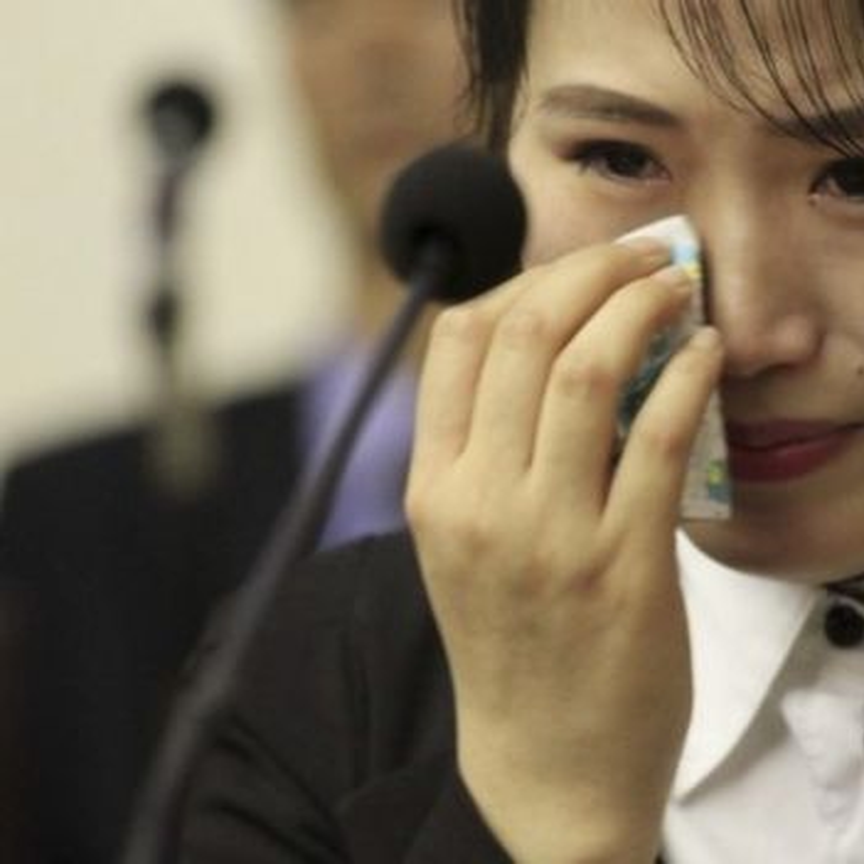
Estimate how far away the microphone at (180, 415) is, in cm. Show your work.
Edge pixels: (180, 78), (183, 501)
Actual span across the line of sight ≈ 33.7 cm
Span in the image = √((183 − 180)² + (501 − 78)²) = 423 px
Focal length ≈ 6960 px
Depth = focal length × actual span ÷ span in the image = 6960 × 33.7 ÷ 423 = 554.5 cm
